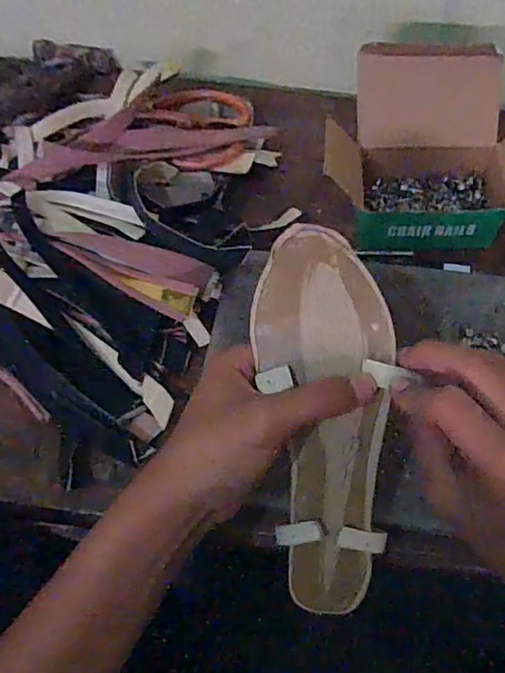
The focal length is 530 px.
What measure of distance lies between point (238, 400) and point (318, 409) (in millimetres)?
42

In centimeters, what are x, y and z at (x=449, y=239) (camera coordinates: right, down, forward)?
(16.7, -7.8, 44.4)

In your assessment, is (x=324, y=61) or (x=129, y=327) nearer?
(x=129, y=327)

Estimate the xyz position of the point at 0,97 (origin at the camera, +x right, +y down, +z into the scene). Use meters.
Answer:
(-0.206, -0.192, 0.526)

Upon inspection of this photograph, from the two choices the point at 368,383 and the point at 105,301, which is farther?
the point at 105,301

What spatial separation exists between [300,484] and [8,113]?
424mm

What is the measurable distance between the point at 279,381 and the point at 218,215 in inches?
9.37

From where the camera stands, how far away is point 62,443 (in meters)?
0.407

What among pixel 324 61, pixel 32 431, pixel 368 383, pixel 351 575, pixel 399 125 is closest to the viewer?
pixel 368 383

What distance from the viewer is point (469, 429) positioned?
22.1 cm

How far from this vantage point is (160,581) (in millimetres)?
279

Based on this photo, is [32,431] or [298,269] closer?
[298,269]

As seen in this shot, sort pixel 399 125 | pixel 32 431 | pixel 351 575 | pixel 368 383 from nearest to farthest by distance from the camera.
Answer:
1. pixel 368 383
2. pixel 351 575
3. pixel 32 431
4. pixel 399 125

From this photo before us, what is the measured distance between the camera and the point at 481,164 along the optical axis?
473 mm

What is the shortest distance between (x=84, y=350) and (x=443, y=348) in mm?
277

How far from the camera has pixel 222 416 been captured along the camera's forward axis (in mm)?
274

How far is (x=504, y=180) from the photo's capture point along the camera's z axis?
1.434 ft

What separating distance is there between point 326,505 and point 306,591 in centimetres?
6.1

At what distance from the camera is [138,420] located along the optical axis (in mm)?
405

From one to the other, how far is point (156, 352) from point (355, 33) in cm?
34.7

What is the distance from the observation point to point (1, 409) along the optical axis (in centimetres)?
43.5

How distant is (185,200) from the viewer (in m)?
0.488

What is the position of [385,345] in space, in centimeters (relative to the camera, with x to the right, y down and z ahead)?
(7.3, 0.7, 28.1)
